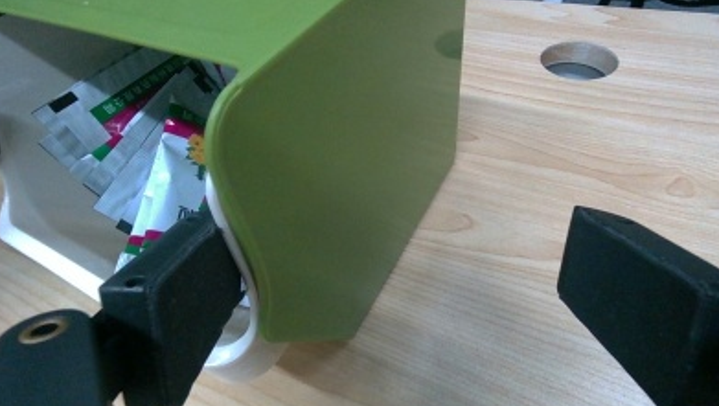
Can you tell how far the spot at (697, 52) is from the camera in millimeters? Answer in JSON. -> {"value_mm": 269}
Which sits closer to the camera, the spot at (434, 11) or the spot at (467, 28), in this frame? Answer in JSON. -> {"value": "spot at (434, 11)"}
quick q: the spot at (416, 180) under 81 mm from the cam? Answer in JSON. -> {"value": false}
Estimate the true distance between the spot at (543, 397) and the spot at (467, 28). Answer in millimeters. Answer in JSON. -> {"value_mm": 285}
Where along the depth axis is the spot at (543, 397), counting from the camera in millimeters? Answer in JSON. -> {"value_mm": 147}
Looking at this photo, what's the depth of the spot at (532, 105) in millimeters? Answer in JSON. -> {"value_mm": 256}
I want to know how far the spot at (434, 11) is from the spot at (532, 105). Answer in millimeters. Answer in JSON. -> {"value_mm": 147}
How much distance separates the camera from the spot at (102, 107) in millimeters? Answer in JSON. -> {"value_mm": 169}
